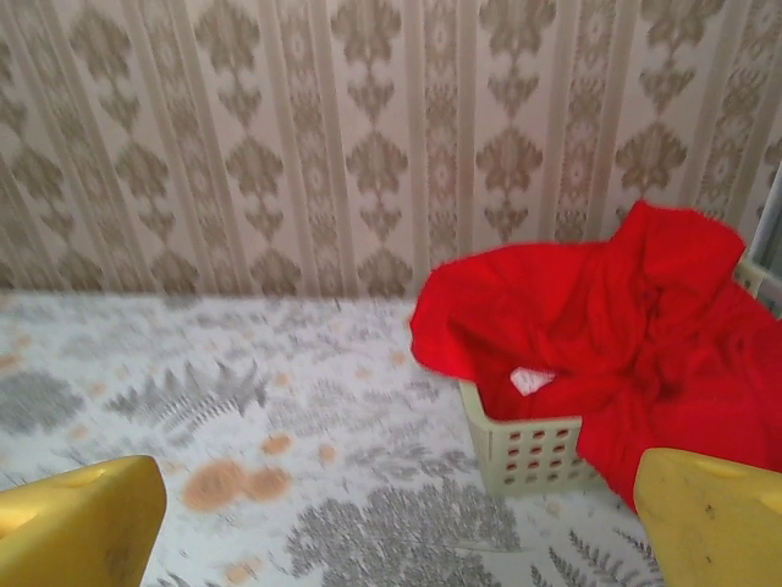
If this photo were rotated 180 degrees, would the basket near column 532, row 446 end up left of centre?
Answer: yes
Sweeping sideways from the photo's centre, which direction gets you to the t-shirt near column 611, row 312 before you hit the edge, left or right?
Answer: right
